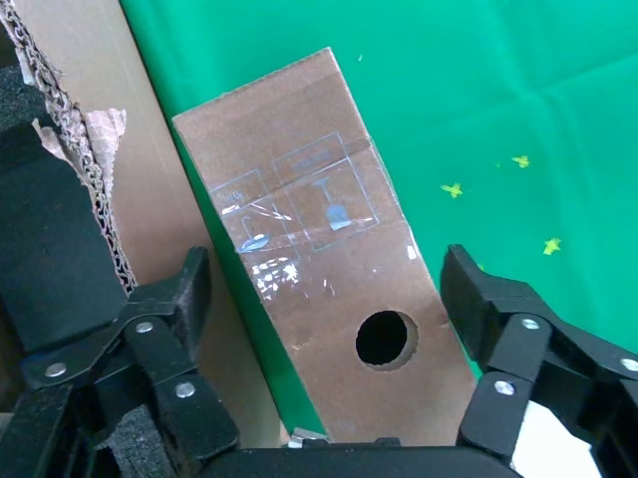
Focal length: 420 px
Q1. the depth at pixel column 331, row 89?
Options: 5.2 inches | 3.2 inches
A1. 5.2 inches

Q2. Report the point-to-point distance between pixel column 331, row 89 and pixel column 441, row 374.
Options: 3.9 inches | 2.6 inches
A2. 3.9 inches

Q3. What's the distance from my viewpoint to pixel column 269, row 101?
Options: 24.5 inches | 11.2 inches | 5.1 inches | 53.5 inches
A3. 5.1 inches

